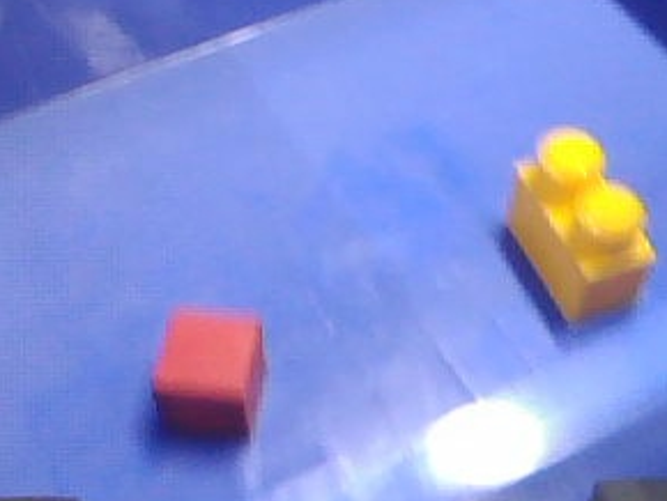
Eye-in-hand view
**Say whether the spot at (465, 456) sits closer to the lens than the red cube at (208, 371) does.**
Yes.

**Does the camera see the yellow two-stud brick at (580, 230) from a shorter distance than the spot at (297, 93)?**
Yes.

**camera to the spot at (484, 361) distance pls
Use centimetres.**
44.8 cm.

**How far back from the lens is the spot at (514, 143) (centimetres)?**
52.9 cm.

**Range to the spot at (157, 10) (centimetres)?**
54.1 cm.

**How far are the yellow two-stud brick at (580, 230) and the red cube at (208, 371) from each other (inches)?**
5.9 in.

